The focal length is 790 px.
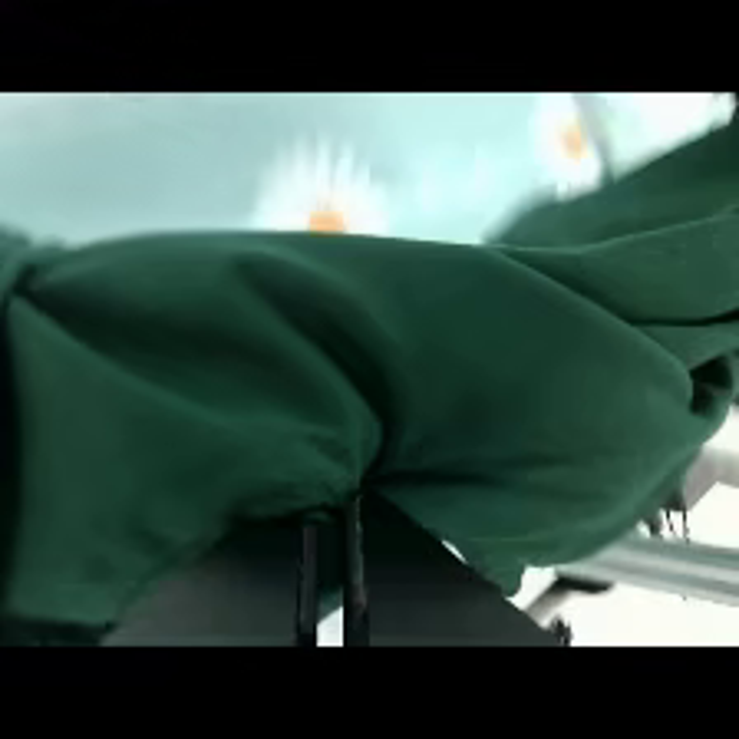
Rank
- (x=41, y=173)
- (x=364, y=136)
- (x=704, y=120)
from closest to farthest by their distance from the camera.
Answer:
1. (x=41, y=173)
2. (x=364, y=136)
3. (x=704, y=120)

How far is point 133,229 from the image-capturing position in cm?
42.9

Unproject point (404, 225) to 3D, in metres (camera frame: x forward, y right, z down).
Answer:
(0.538, 0.040, -0.106)

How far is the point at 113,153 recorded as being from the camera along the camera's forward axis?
42.7 cm

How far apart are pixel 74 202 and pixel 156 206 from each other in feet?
0.150

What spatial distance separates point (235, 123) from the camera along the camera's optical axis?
1.557ft

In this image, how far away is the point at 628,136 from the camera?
0.687 m

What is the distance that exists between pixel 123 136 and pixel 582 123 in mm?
394

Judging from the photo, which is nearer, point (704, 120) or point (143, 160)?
point (143, 160)

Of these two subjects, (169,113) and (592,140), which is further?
(592,140)

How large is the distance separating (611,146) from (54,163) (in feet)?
1.541

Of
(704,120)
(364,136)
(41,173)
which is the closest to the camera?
(41,173)

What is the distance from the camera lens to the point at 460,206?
1.866 ft

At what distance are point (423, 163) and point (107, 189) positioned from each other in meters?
0.227

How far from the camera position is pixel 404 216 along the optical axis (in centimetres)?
53.8

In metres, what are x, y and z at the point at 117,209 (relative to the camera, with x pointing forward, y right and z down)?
(0.424, -0.122, -0.093)

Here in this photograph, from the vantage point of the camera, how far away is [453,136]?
22.37 inches

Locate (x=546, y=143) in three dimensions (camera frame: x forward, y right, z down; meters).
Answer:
(0.636, 0.162, -0.192)

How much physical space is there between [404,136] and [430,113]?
3.4 cm

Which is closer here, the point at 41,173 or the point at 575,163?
the point at 41,173

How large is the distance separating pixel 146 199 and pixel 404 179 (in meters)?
0.191

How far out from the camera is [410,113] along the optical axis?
21.95 inches

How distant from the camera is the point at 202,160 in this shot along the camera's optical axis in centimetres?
45.9
